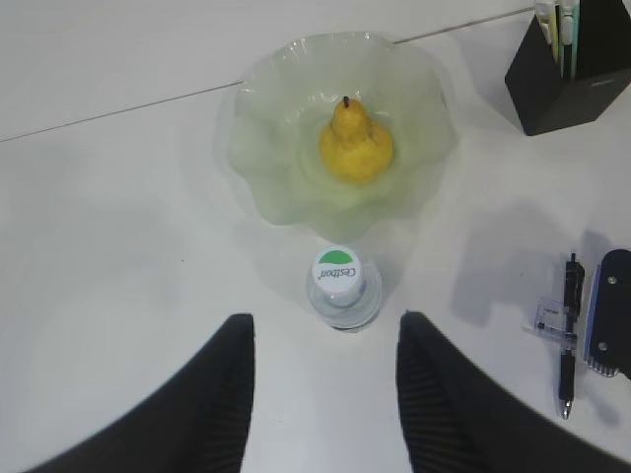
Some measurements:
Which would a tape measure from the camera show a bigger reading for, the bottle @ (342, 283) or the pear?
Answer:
the pear
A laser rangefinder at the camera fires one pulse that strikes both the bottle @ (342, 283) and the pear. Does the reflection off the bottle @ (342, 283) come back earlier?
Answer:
yes
